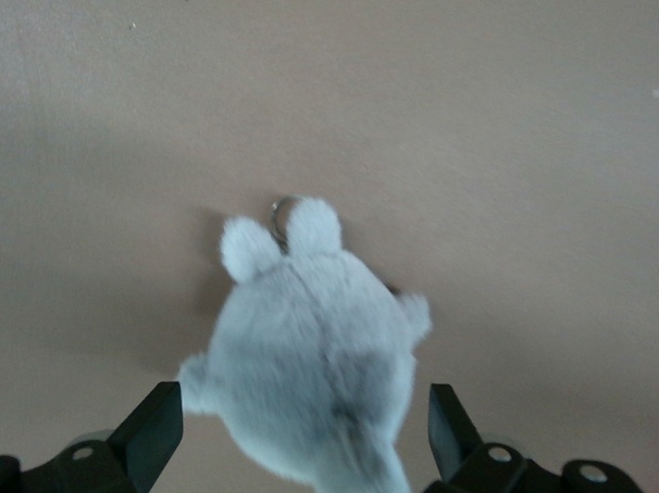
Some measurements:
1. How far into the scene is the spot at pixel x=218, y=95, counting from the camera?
Maybe 19.1cm.
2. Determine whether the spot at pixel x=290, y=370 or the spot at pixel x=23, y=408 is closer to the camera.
The spot at pixel x=290, y=370 is nearer.
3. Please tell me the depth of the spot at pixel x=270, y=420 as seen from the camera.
Its depth is about 15.6cm.
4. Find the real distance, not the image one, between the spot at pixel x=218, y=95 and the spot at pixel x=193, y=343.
approx 11.9cm
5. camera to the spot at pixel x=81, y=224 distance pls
Roughly 19.0cm.
